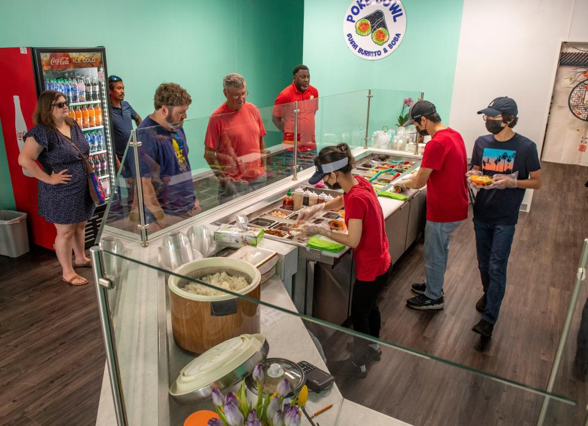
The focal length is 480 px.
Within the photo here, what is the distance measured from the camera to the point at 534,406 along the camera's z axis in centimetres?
102

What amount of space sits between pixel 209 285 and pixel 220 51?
6810 millimetres

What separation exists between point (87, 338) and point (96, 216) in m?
1.80

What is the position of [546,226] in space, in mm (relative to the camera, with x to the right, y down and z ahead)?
(3230, 173, 6098)

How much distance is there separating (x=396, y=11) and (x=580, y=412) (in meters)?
6.78

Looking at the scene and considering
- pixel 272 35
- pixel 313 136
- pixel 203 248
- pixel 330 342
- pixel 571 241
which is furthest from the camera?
pixel 272 35

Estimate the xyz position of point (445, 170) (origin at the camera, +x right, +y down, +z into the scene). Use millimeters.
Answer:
(1167, -325, 3662)

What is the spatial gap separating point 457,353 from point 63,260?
3.46 metres

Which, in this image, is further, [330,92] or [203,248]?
[330,92]

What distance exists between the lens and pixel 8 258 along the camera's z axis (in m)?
4.82

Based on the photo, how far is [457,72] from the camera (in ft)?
21.7

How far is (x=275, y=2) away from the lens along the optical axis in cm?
852

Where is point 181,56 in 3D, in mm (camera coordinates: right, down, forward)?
(-1586, -2213, 6715)

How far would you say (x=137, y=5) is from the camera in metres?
5.92

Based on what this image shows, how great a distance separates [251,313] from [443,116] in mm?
6233

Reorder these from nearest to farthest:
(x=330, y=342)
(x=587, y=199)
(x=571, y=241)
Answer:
1. (x=330, y=342)
2. (x=571, y=241)
3. (x=587, y=199)

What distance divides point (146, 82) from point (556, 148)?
729 cm

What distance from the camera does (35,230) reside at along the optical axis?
499 cm

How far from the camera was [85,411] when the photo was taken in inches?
114

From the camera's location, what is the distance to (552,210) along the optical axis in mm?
6719

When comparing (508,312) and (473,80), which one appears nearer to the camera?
(508,312)

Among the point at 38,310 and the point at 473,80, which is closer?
the point at 38,310

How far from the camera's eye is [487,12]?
621 centimetres
